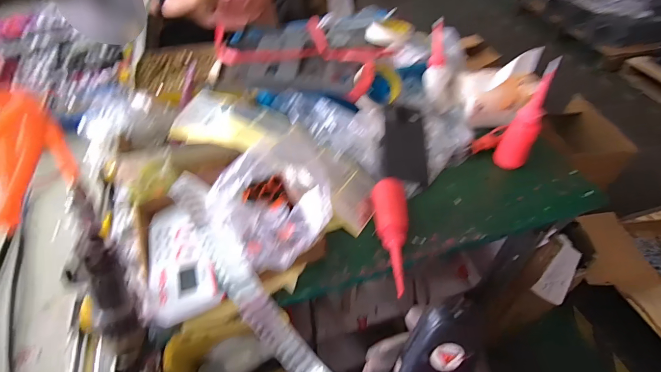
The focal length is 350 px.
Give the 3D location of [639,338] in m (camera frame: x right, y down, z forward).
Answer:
(0.944, 0.466, 1.068)

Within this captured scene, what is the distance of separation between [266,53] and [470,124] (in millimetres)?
401

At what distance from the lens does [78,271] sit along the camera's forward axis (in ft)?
1.09

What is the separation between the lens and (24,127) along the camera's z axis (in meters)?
0.76

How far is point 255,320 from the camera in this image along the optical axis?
1.320 feet

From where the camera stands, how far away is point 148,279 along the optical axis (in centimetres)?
40.3

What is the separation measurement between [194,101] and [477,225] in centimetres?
51.5

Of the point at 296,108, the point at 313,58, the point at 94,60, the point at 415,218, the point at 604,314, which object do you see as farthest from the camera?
the point at 604,314

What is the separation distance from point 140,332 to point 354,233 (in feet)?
0.95

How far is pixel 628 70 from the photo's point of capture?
2.19 metres

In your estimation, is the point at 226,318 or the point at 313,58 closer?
the point at 226,318

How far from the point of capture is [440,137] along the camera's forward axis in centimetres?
60.8

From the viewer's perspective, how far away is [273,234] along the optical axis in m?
0.41

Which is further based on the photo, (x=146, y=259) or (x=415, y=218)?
(x=415, y=218)

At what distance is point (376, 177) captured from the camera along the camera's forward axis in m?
0.57

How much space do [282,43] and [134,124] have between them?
12.07 inches

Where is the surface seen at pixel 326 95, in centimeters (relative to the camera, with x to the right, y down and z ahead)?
(-0.6, -15.3, 59.3)

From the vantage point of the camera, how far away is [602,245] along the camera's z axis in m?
1.13

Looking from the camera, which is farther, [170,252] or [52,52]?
[52,52]

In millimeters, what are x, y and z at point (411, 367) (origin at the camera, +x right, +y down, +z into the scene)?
(56, 127, 245)

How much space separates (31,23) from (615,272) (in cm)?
206.7

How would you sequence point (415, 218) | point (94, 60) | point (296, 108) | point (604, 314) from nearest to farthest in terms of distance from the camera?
point (415, 218)
point (296, 108)
point (94, 60)
point (604, 314)

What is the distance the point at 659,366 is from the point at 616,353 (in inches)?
3.93
